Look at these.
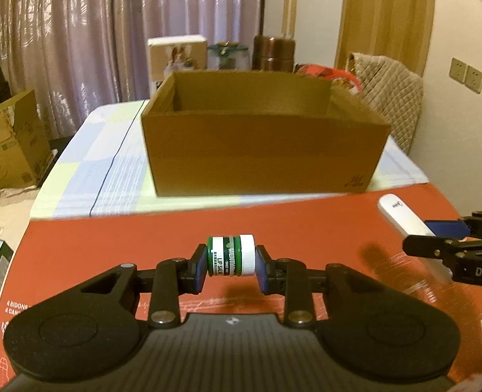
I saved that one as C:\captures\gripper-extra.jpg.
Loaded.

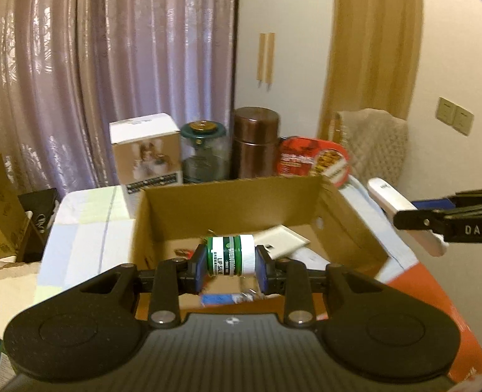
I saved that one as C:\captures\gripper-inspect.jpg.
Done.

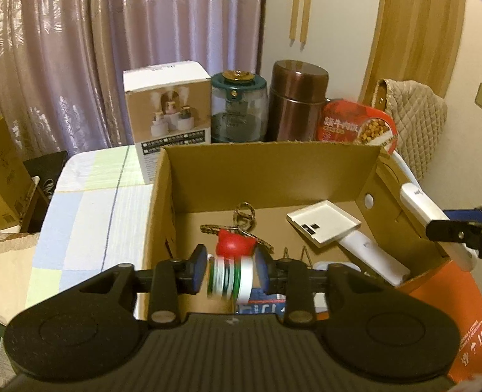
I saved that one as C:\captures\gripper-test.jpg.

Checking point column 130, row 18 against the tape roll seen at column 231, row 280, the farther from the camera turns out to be point column 130, row 18.
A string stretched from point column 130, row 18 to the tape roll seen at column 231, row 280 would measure 1.231 m.
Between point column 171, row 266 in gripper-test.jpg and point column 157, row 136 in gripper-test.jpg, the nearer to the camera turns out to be point column 171, row 266 in gripper-test.jpg.
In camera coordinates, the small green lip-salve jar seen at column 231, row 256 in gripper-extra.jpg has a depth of 0.133 m.
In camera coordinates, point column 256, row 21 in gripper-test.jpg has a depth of 0.975 m.
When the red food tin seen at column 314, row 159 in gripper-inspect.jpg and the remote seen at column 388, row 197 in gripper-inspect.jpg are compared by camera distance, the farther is the red food tin.
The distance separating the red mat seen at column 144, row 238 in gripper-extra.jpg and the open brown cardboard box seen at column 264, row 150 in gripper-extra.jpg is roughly 0.184 m.
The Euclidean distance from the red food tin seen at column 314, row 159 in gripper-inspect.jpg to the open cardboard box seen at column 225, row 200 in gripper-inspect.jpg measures 0.293 m.
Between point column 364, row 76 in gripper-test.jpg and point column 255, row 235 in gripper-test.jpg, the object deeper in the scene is point column 364, row 76 in gripper-test.jpg.
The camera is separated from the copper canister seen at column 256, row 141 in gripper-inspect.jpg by 0.500 m.
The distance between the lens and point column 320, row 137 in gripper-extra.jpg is 0.277 m.
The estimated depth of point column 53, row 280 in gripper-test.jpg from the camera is 0.251 m.
